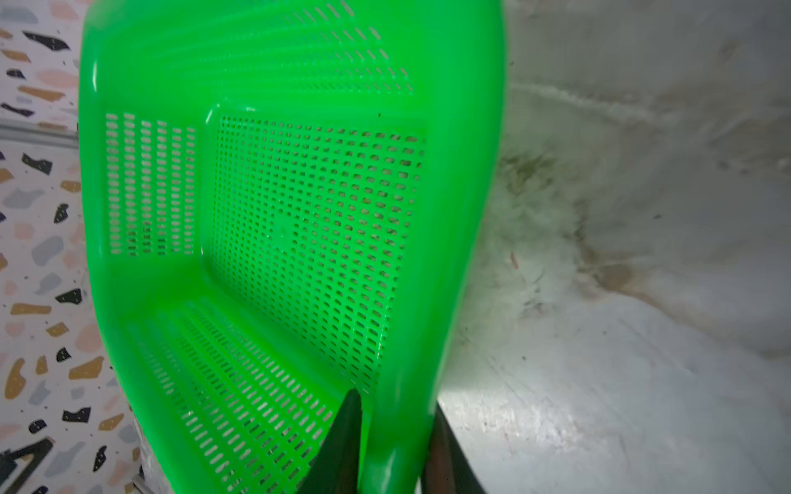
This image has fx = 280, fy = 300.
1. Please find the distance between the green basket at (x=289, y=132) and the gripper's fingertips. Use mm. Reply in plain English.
The gap between the jaw tips and the green basket at (x=289, y=132) is about 202 mm.
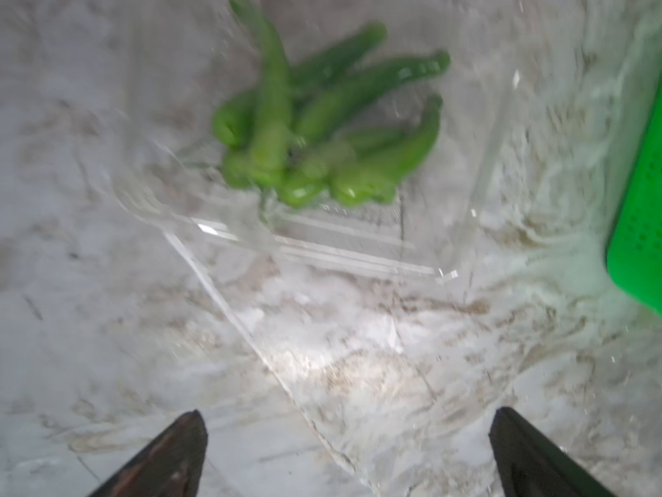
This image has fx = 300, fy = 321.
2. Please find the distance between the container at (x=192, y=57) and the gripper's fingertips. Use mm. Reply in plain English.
The gap between the jaw tips and the container at (x=192, y=57) is about 195 mm.
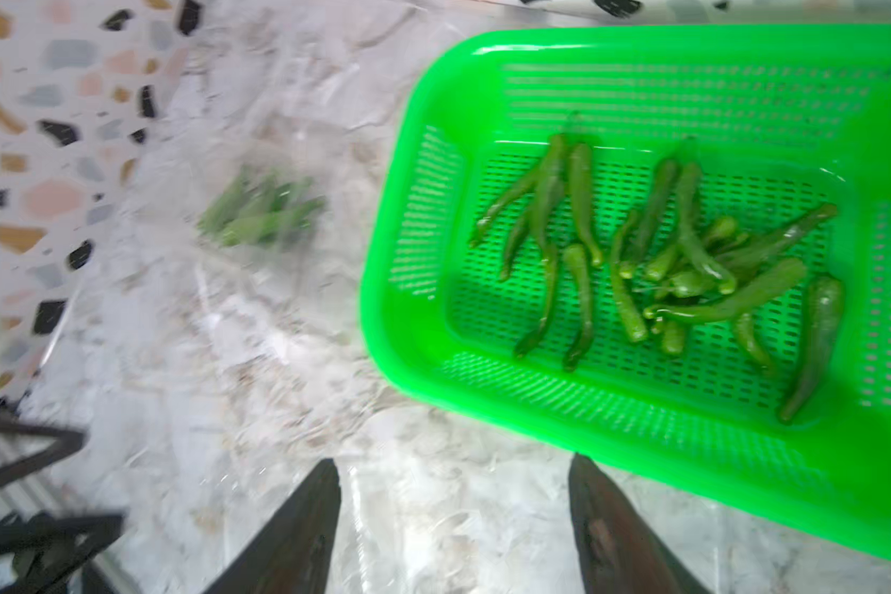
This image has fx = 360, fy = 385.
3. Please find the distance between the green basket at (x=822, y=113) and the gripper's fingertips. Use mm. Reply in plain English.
The gap between the jaw tips and the green basket at (x=822, y=113) is about 331 mm.
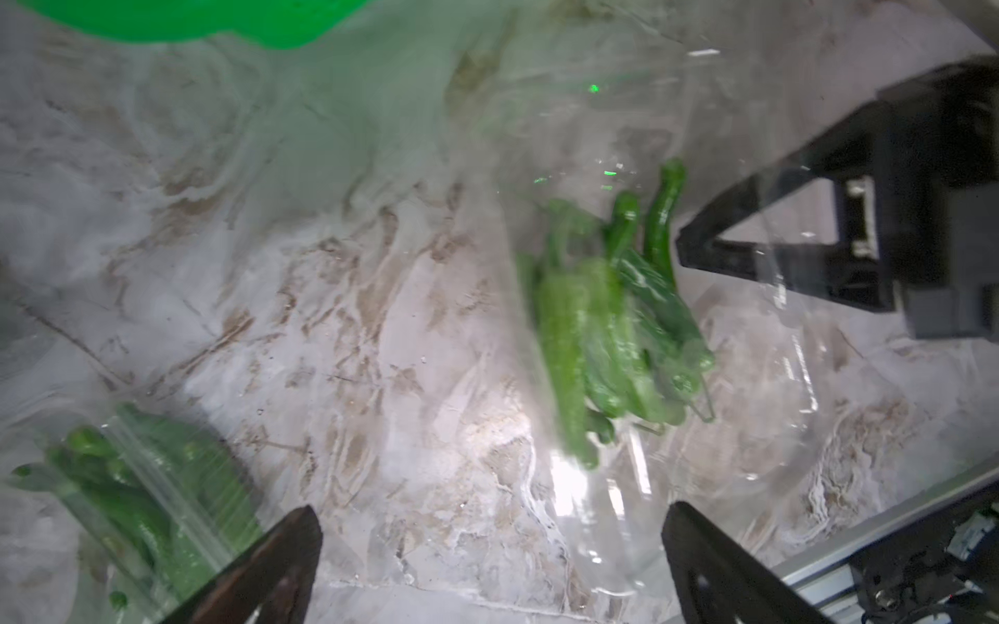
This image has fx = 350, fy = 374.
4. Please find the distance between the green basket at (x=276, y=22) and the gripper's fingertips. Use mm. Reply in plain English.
The gap between the jaw tips and the green basket at (x=276, y=22) is about 227 mm.
